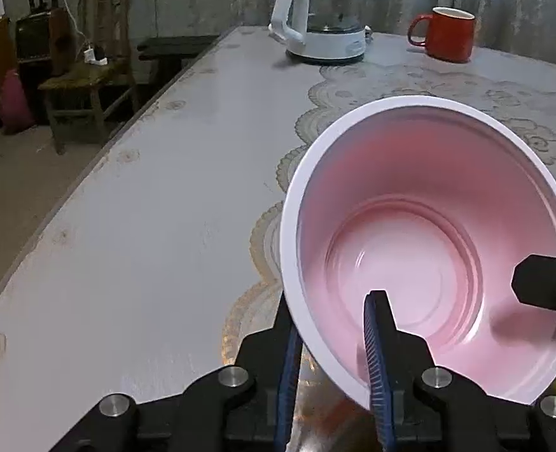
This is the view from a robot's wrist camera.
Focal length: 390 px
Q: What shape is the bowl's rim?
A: The bowl's rim is round.
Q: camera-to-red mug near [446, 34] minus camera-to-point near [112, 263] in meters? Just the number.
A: 0.286
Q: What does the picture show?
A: A black gripper is at a pink bowl above a pale patterned table, with a white kettle and a red mug at the far end.
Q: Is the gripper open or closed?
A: Partly open, around the bowl's rim
